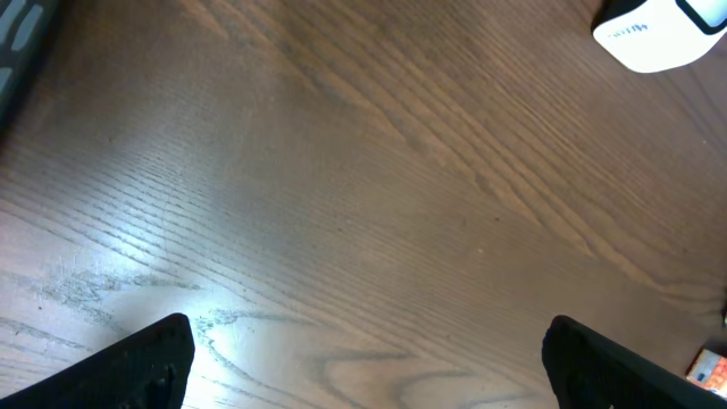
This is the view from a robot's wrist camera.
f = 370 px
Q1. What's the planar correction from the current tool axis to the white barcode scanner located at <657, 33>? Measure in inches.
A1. Right by 10.0 in and up by 2.6 in

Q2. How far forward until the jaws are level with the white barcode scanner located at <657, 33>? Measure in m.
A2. Roughly 0.283 m

